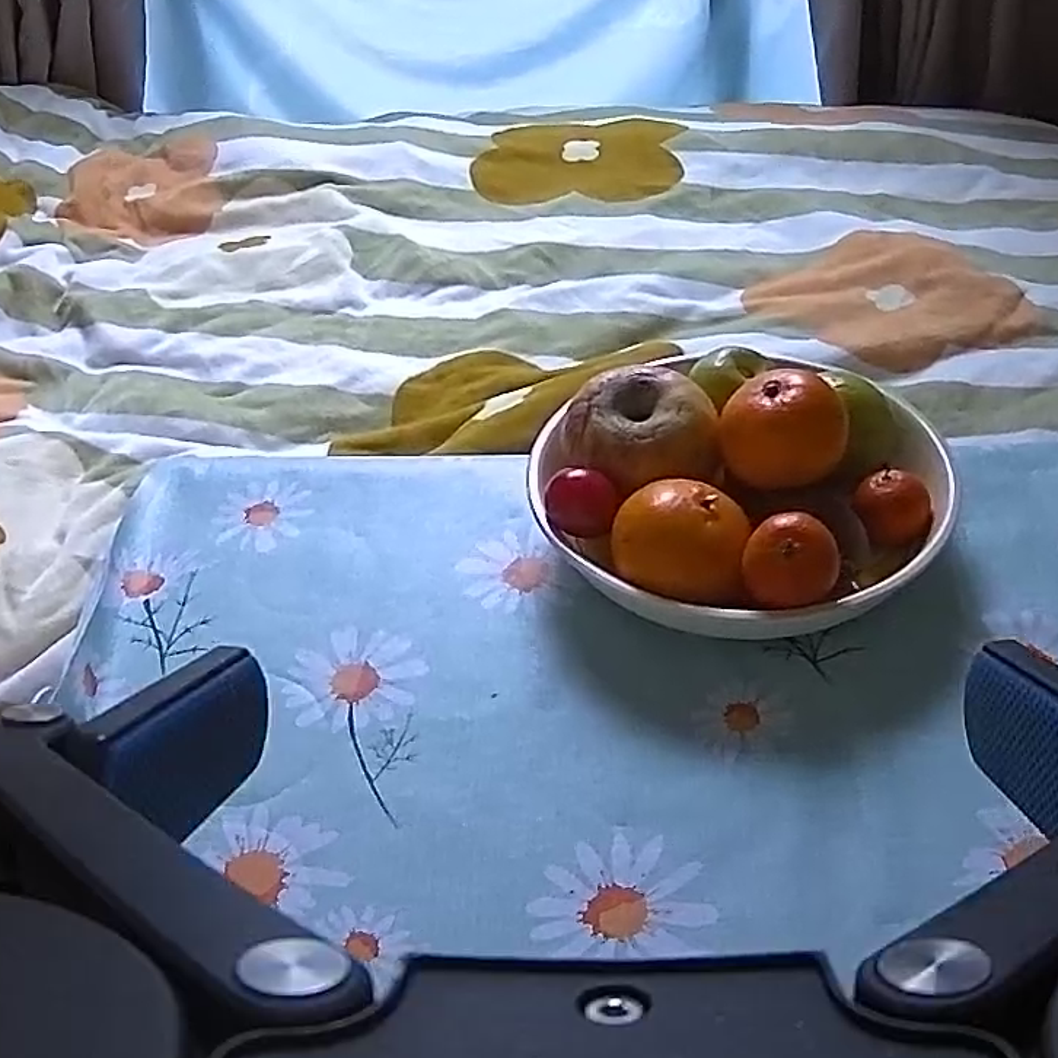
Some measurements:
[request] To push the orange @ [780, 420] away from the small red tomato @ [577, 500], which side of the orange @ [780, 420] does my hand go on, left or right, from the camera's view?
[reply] left
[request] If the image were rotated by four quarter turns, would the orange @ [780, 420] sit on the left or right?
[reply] right
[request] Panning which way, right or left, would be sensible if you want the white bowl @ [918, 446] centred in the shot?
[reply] right
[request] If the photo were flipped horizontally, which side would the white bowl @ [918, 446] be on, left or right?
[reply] left
